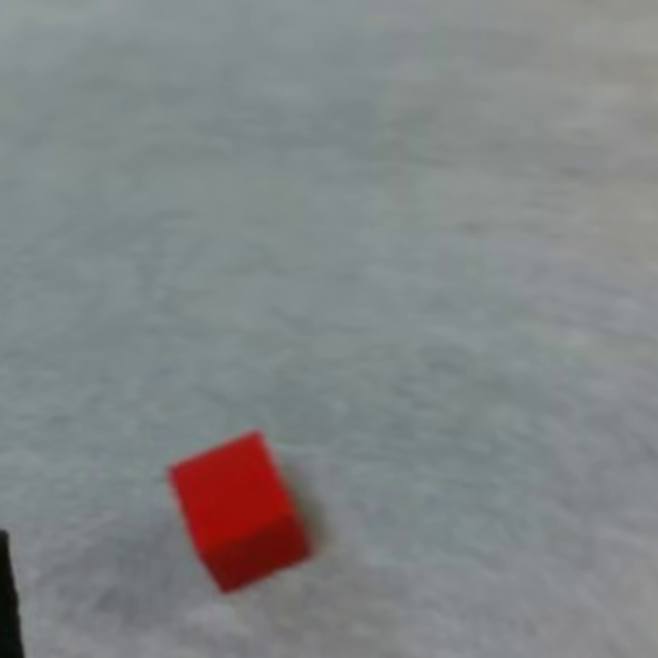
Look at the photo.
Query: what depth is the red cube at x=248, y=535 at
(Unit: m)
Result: 0.427m
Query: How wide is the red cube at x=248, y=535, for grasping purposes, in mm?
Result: 38mm
